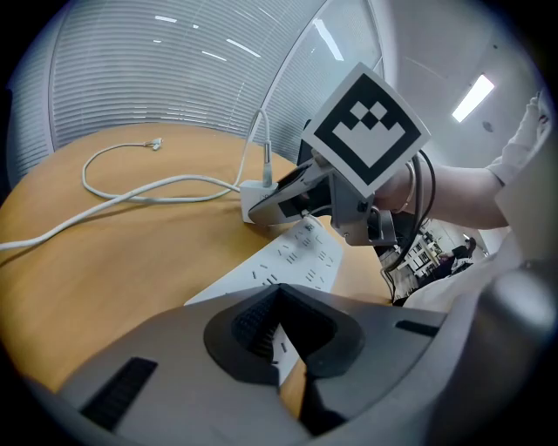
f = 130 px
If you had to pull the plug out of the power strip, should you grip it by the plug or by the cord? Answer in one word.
Plug
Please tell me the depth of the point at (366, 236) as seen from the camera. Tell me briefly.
It's 12.7 centimeters away.
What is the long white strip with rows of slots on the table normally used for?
Powering several electrical devices
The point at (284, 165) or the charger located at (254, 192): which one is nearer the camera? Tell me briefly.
The nearer one is the charger located at (254, 192).
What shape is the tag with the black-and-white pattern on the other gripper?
The patterned tag is square.
